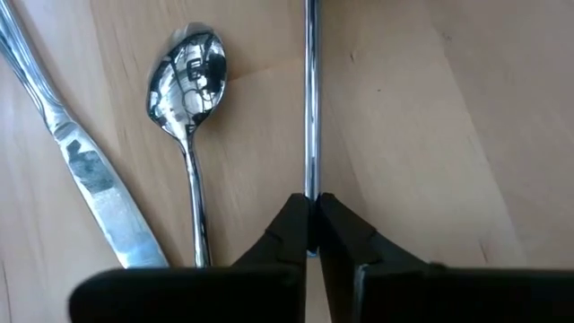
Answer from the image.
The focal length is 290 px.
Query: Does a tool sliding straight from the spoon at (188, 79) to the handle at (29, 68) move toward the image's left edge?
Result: yes
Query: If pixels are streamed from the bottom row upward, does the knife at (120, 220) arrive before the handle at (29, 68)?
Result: yes
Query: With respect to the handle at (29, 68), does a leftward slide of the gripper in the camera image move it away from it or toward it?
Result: toward it
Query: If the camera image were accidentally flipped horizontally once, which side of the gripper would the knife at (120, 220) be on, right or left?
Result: right
